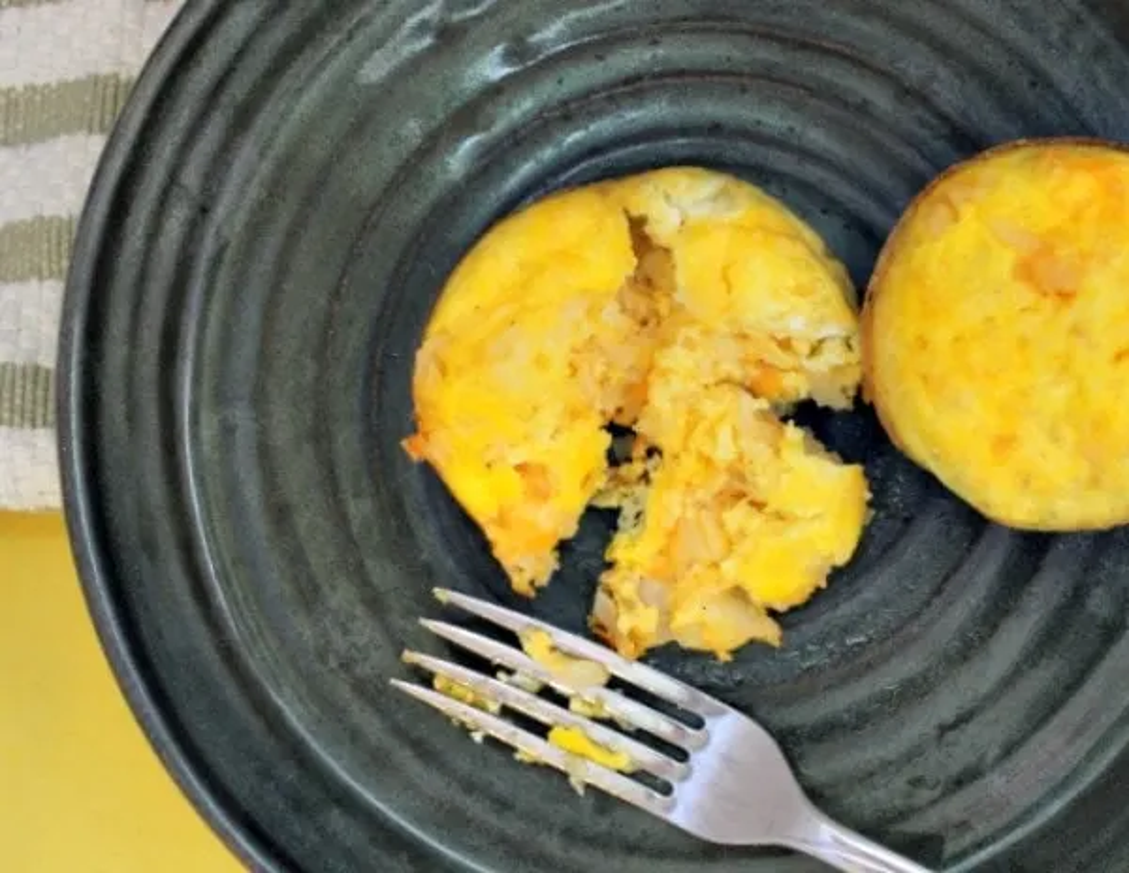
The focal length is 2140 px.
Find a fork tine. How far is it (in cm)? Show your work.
Location: (589, 653)
Endpoints: (435, 589), (725, 710)
Size in pixels = √((725 - 435)² + (710 - 589)²) = 314 px
Real size ≈ 5.3 cm
Depth = focal length × real size / size in pixels = 2140 × 5.3 / 314 = 36.1 cm
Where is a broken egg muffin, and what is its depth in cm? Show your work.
Location: (661, 371)
Endpoints: (544, 202), (778, 642)
Size in pixels = √((778 - 544)² + (642 - 202)²) = 498 px
Real size ≈ 8.4 cm
Depth = focal length × real size / size in pixels = 2140 × 8.4 / 498 = 36.1 cm
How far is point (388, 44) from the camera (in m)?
0.366
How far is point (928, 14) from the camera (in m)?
0.361
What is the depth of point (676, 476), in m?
0.361
